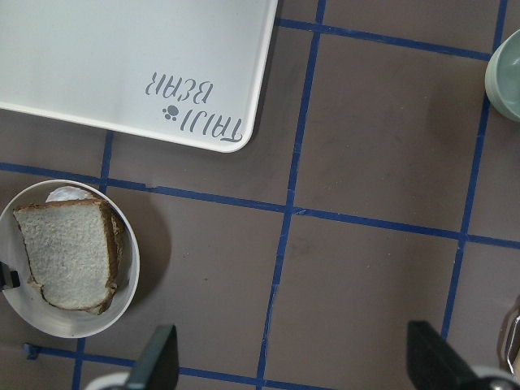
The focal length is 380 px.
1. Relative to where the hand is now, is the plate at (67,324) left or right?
left
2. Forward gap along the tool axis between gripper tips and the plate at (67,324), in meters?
0.32
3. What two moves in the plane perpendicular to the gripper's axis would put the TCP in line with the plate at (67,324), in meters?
0.27 to the left and 0.14 down
